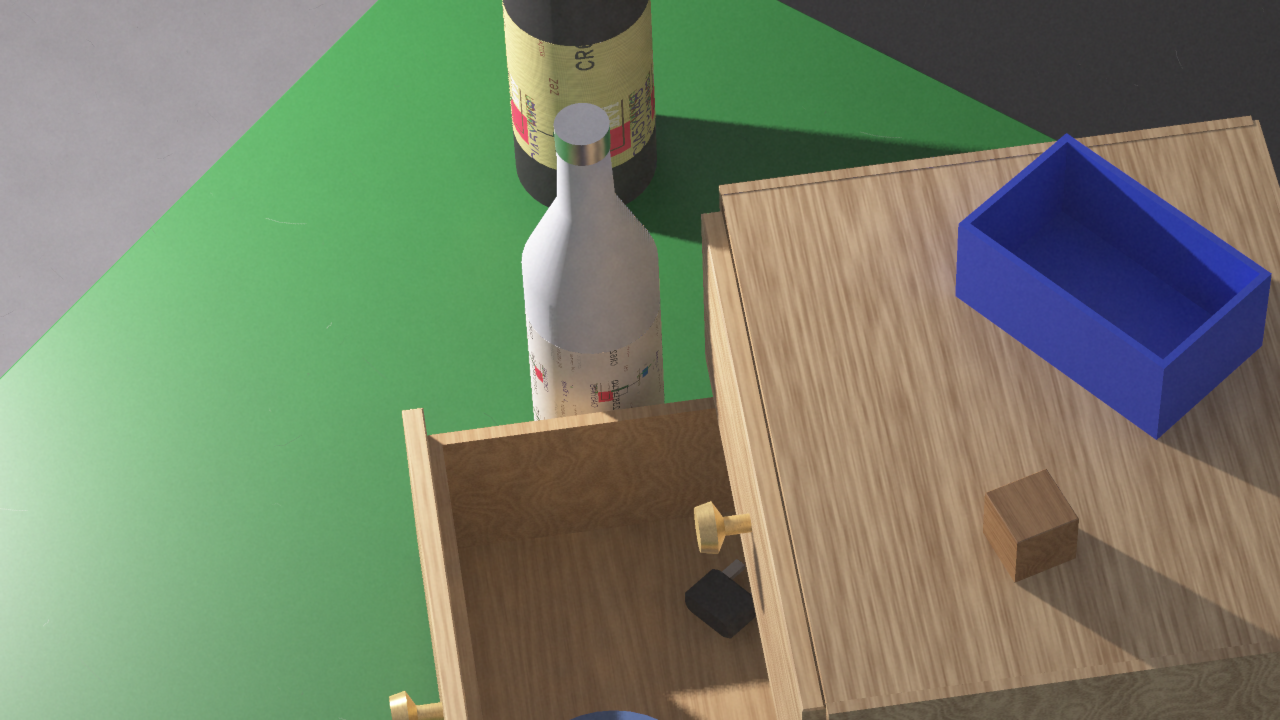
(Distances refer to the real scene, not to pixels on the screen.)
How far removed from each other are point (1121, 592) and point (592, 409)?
415 millimetres

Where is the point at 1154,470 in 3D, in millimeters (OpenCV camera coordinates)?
(261, 56, 2216)

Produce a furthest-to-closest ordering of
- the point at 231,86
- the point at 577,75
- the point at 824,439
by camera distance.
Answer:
the point at 231,86 → the point at 577,75 → the point at 824,439

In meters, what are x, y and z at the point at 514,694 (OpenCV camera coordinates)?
(-0.071, 0.189, 2.468)

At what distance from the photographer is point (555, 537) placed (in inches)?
99.75

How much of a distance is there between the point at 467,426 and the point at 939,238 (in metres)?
0.398

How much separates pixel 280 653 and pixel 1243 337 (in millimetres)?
605

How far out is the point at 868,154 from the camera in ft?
8.917

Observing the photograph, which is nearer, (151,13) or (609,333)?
(609,333)

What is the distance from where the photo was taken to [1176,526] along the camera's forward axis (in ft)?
7.200

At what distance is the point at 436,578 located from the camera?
236.6cm

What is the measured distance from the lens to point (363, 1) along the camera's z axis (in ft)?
13.213

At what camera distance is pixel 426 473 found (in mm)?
2409

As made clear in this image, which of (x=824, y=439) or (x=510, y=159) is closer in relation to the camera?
(x=824, y=439)

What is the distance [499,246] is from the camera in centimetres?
268.1

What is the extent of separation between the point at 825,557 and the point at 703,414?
0.948ft

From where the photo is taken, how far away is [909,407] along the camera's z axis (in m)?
2.246

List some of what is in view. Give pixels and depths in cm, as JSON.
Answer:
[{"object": "bottle", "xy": [591, 285], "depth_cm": 240.1}, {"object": "block", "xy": [1030, 525], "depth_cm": 215.5}]
